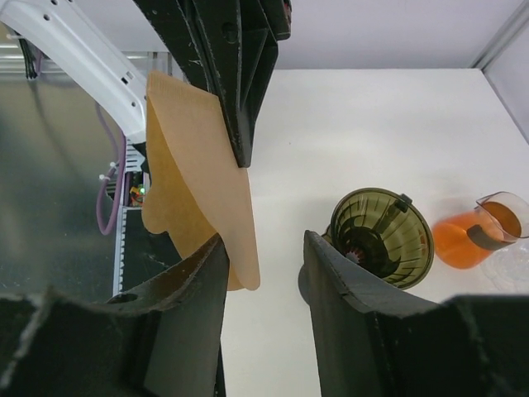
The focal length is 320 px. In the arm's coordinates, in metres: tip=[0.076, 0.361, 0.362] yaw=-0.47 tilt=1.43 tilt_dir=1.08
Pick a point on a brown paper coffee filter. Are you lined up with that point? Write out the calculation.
Brown paper coffee filter: at (197, 198)
Going straight down, the gripper lands at: (255, 272)
Gap right in the picture ~ -0.031 m
Gap up in the picture ~ 0.008 m
Picture right, in the arm's axes = (cos(yaw), sin(yaw)) = (cos(-0.47), sin(-0.47)) = (0.892, -0.453)
Picture up, in the arm's axes = (-sin(yaw), cos(yaw)) = (0.453, 0.892)
Move = gap right * picture right + gap up * picture up = -0.031 * (0.892, -0.453) + 0.008 * (0.453, 0.892) = (-0.024, 0.021) m
New position = tip + move = (0.076, 0.361) + (-0.024, 0.021) = (0.052, 0.382) m
Distance to move = sqrt((-0.024)**2 + 0.021**2) = 0.032 m
Lined up (within 0.02 m)? 0.032 >= 0.02, so no
